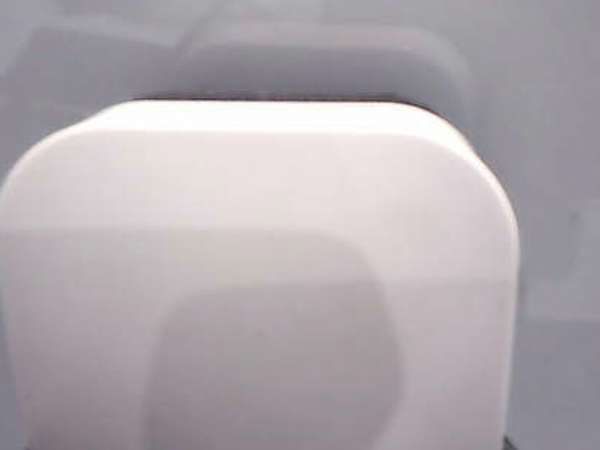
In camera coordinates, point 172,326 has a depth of 84 mm.
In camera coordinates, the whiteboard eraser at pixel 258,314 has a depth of 83 mm.
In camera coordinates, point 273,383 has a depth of 86 mm.
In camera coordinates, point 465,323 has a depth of 81 mm.
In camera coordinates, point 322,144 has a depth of 74 mm.
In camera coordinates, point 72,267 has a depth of 81 mm.
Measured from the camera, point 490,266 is 79 mm away.
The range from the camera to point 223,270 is 81 mm.
